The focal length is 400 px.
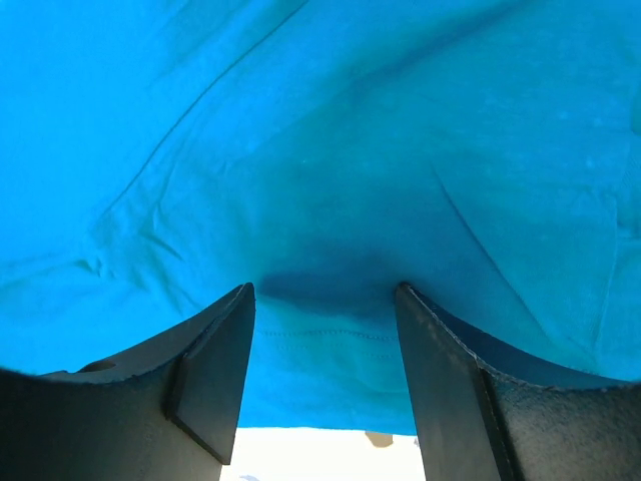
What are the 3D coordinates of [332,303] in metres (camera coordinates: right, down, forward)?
(0.001, 0.022, 0.156)

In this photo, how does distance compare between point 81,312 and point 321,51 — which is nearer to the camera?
point 321,51

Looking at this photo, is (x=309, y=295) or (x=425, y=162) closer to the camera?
(x=425, y=162)

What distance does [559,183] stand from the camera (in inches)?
4.68

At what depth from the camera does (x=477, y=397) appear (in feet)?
0.229

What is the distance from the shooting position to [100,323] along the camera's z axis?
20.1 cm

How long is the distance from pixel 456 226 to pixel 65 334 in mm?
210

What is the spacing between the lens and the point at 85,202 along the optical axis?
17.5 cm

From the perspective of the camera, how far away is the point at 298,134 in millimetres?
135

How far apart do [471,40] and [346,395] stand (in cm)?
14.2

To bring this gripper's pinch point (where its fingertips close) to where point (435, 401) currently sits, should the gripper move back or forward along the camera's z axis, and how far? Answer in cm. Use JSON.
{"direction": "back", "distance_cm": 5.2}

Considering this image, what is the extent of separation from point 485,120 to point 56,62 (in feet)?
0.524

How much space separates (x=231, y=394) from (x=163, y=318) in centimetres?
8.7

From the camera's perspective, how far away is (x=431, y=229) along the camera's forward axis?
136 millimetres

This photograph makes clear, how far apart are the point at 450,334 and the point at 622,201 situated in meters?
0.071

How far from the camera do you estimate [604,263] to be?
0.123m

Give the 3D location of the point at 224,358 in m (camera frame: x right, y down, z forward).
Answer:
(-0.028, 0.030, 0.107)

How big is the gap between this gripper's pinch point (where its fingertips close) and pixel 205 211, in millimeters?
57

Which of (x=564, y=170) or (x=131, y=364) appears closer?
(x=131, y=364)

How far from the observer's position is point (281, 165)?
0.460 feet

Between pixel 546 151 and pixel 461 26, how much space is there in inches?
1.74

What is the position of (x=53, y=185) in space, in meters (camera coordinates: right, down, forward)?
(-0.125, -0.028, 0.177)

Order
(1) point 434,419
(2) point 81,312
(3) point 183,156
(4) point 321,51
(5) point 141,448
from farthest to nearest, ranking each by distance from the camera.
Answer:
(2) point 81,312 > (3) point 183,156 > (4) point 321,51 > (1) point 434,419 > (5) point 141,448

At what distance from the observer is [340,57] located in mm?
121

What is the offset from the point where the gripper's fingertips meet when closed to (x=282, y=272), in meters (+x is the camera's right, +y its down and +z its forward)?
(-0.017, -0.008, 0.007)

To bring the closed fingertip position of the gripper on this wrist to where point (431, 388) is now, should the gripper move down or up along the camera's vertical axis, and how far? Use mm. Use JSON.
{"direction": "down", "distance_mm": 19}

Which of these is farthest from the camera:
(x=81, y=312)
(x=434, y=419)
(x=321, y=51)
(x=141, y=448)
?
(x=81, y=312)
